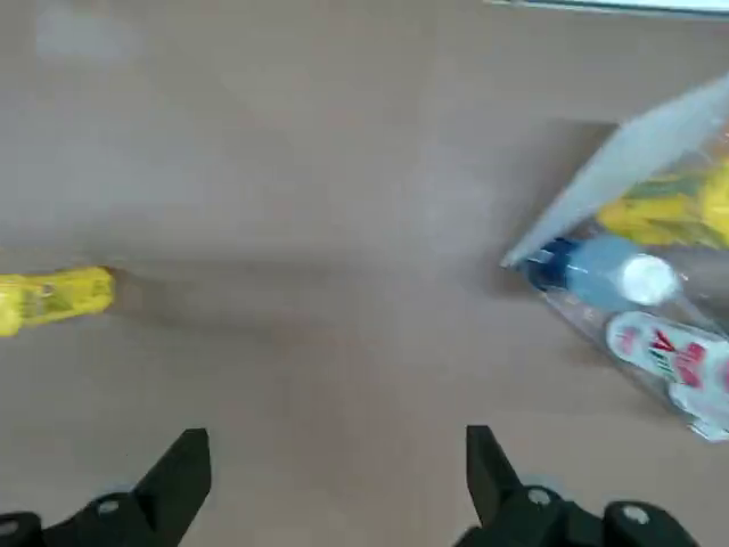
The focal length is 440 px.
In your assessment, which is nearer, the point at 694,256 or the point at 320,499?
the point at 694,256

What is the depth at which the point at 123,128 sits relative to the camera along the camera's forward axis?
0.578m

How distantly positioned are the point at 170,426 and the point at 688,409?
682mm

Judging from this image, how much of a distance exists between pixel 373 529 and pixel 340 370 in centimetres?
23.1

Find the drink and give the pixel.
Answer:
(51, 298)

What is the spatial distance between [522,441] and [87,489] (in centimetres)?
61.1

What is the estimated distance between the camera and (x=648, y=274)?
1.165 ft

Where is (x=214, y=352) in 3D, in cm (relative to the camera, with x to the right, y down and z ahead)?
(-20.5, 10.5, 59.8)

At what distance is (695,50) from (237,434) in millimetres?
779

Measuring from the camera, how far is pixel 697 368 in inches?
16.69

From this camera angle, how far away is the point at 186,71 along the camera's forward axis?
57.1cm

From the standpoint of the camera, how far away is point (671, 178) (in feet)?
1.211

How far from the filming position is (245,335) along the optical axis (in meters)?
0.595

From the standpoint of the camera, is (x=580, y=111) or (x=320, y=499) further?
(x=320, y=499)

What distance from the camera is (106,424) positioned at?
23.96 inches

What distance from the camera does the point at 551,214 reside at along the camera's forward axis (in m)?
0.552

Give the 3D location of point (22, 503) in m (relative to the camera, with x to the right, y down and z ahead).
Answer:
(-0.484, 0.321, 0.619)
